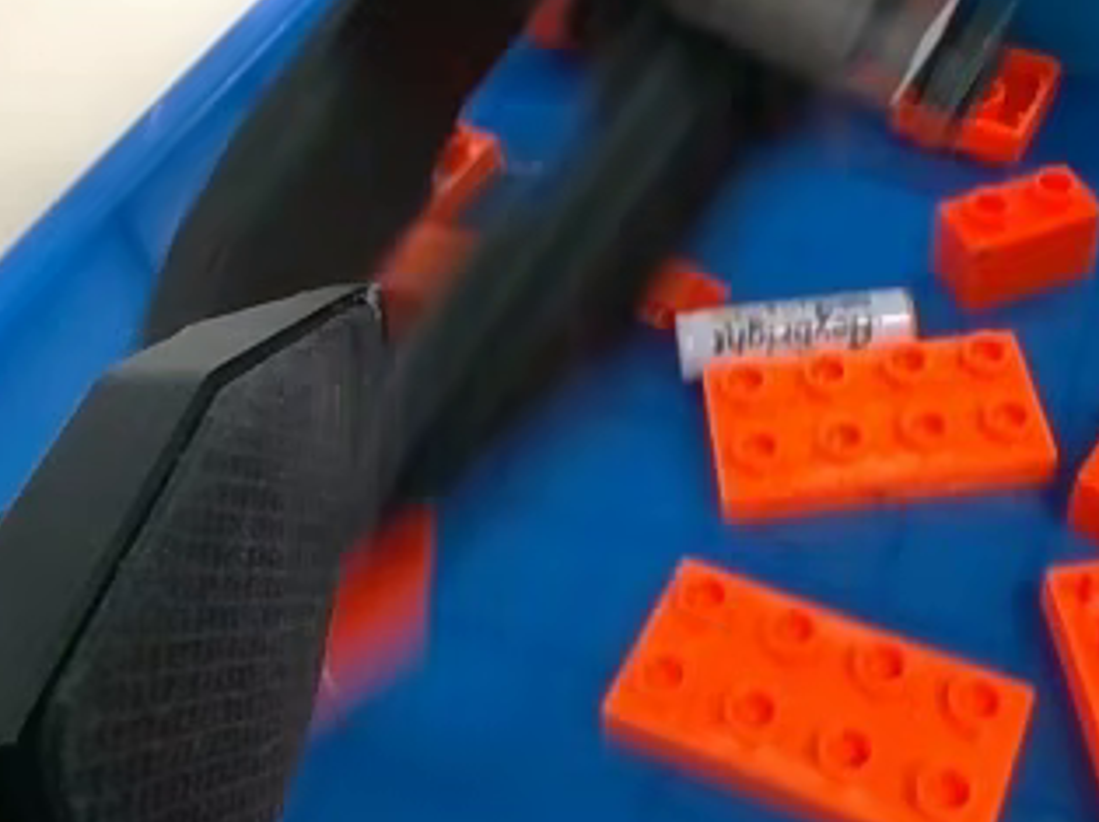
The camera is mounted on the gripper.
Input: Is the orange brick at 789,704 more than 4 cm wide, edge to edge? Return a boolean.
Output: false
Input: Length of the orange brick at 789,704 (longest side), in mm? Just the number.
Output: 57
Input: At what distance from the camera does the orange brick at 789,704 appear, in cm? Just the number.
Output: 20.2
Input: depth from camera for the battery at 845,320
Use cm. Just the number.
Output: 25.3
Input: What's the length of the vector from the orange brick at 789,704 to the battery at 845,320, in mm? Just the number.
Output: 75
